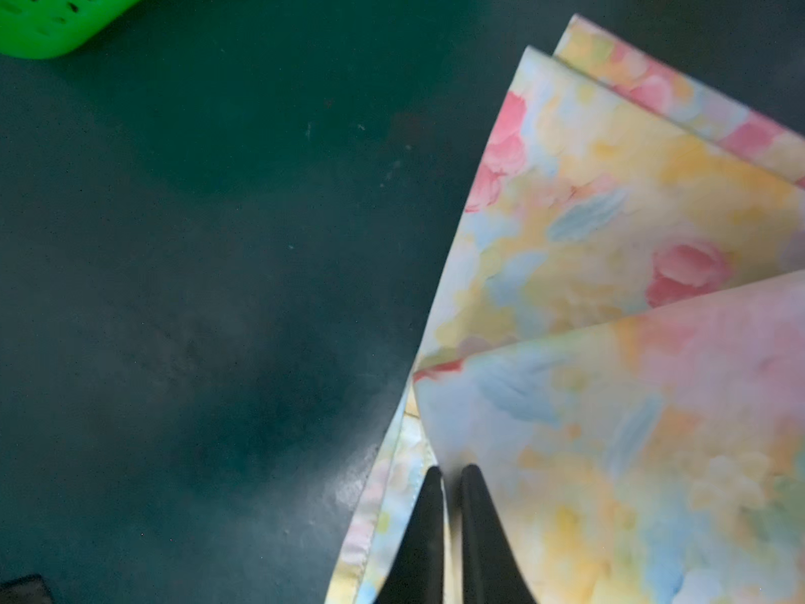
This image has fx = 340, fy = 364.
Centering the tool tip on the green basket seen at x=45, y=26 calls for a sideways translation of 15.2 cm to the left.
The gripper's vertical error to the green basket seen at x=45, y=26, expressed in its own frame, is 11.7 cm up.
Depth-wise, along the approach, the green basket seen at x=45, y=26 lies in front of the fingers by 9.5 cm.
